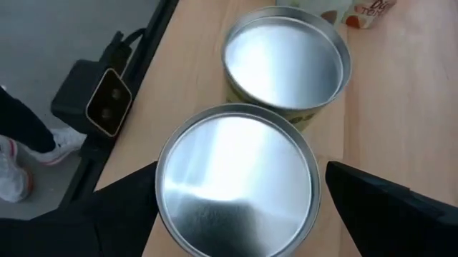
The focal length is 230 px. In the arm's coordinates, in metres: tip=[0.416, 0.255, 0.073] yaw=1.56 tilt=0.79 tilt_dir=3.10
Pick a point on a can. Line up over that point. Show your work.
Can: at (237, 178)
Spot straight below the gripper: (250, 169)
Gap right in the picture ≈ -0.007 m
Gap up in the picture ≈ -0.007 m
Picture right, in the arm's axes = (cos(yaw), sin(yaw)) = (cos(1.56), sin(1.56)) = (0.011, 1.000)
Picture up, in the arm's axes = (-sin(yaw), cos(yaw)) = (-1.000, 0.011)
Move = gap right * picture right + gap up * picture up = -0.007 * (0.011, 1.000) + (-0.007) * (-1.000, 0.011) = (0.007, -0.007) m
Goal = tip + move = (0.416, 0.255) + (0.007, -0.007) = (0.423, 0.248) m
Distance to move = sqrt(0.007^2 + (-0.007)^2) = 0.010 m
Already lined up (within 0.02 m)? 0.010 < 0.02, so yes
